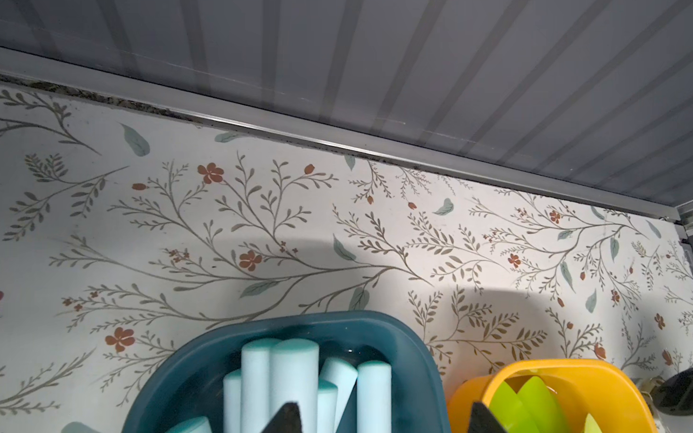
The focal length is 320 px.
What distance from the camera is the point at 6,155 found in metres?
0.245

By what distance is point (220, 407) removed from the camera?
0.665 ft

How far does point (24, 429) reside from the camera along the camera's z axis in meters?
0.190

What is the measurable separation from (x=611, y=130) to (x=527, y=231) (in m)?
0.139

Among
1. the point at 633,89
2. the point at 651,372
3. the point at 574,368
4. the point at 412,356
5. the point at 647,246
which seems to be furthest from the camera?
the point at 647,246

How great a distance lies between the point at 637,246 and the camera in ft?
1.223

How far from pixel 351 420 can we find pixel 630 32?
35.2cm

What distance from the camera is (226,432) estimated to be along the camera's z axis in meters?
0.180

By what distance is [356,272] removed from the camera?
0.271 m

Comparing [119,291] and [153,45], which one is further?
[153,45]

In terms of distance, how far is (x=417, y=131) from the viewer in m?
0.354

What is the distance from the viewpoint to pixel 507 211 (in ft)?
1.112

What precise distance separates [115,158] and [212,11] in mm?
126

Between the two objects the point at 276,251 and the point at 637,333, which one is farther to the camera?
the point at 637,333

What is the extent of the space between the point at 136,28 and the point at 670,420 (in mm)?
549

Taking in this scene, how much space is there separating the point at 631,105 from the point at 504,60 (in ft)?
0.507

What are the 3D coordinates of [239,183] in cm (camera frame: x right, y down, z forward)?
(-8.6, -2.4, 27.7)

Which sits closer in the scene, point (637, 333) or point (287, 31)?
point (287, 31)

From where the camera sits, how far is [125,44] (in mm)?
289

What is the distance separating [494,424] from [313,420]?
0.113m

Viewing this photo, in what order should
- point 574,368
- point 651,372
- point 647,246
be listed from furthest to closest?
point 647,246
point 651,372
point 574,368

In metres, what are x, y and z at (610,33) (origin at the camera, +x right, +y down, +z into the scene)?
(0.211, -0.136, 0.240)

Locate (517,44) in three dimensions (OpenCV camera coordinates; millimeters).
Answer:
(141, -131, 255)
